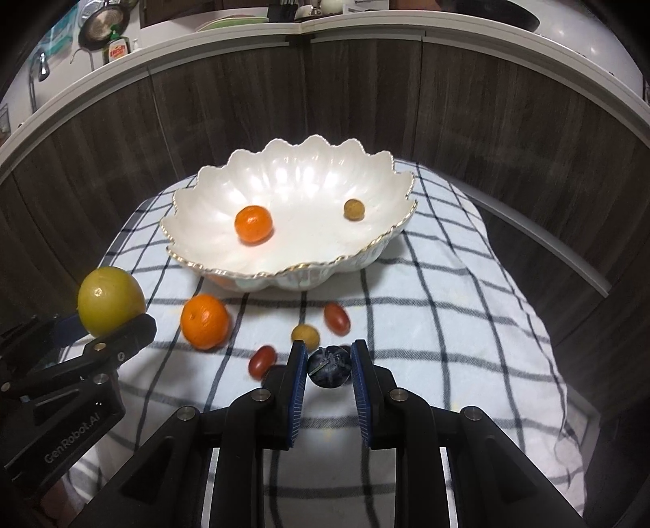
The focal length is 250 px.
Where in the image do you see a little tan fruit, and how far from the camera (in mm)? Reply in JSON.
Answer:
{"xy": [354, 209], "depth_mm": 287}

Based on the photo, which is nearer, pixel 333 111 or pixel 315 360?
pixel 315 360

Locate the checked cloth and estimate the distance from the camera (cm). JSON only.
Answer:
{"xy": [447, 325], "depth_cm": 20.3}

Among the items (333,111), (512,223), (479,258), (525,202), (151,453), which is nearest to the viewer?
(151,453)

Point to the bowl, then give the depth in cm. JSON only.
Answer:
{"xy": [284, 276], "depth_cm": 17.4}

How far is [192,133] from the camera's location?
47.9 centimetres

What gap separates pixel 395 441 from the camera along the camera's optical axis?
0.061 metres

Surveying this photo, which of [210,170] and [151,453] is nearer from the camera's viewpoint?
[151,453]

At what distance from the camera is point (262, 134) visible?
62.6 cm

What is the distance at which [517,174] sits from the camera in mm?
365

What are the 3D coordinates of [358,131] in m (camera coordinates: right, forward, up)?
(0.082, 0.599, 0.407)

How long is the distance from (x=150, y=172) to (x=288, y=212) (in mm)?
439

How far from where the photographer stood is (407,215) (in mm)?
211

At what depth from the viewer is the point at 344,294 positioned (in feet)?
0.780

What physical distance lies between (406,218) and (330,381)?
0.520 ft

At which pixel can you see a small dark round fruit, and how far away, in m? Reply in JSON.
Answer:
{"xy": [329, 368], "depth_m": 0.110}

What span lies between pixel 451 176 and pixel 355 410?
0.536 meters

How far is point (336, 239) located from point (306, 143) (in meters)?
0.184

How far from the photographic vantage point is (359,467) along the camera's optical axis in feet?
0.442

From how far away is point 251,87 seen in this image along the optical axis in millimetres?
504

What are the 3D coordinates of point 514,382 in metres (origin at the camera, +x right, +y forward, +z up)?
(0.159, 0.157, -0.088)
